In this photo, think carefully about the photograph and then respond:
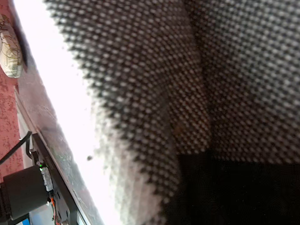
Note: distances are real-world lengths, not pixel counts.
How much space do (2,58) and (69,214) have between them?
291 mm

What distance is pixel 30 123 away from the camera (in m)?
0.500

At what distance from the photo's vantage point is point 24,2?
6.1cm

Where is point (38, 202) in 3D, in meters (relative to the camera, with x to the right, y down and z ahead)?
(-0.175, 0.129, 0.352)

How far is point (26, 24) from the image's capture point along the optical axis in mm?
63

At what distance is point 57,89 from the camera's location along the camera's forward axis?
0.064 meters

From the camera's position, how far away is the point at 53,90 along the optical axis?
65mm

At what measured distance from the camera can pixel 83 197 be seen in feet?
0.926

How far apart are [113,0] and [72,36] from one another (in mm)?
16

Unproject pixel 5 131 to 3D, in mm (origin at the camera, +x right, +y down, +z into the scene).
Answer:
(-402, 45, 610)

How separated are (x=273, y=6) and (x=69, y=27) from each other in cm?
5.5

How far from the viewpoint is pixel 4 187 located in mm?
339

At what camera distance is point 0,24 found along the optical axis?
1.345ft

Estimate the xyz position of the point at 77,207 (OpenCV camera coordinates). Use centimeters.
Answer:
(-10.3, 12.4, 31.9)

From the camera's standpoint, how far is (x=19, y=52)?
1.278 ft
